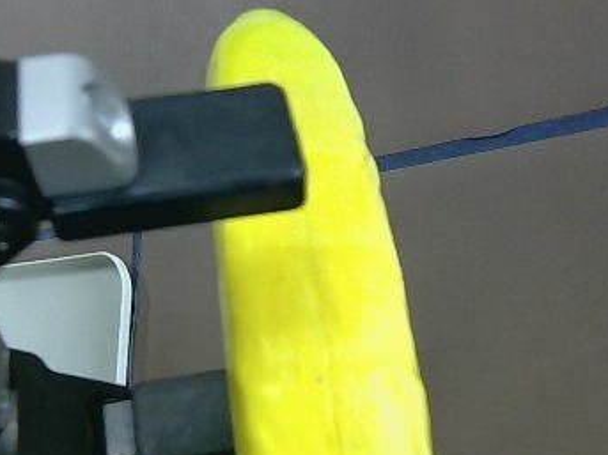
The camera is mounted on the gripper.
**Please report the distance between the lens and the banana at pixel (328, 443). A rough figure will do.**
~6in

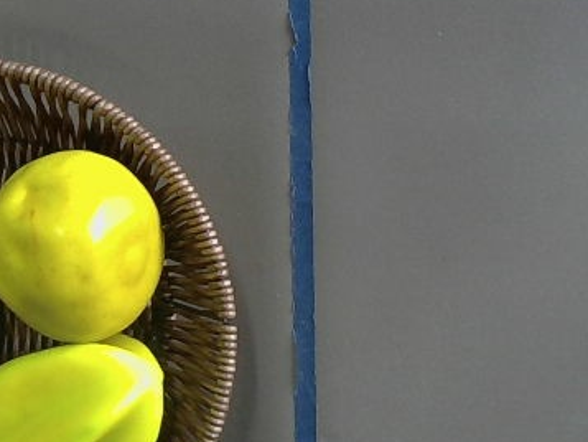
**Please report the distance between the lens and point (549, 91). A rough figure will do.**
~13in

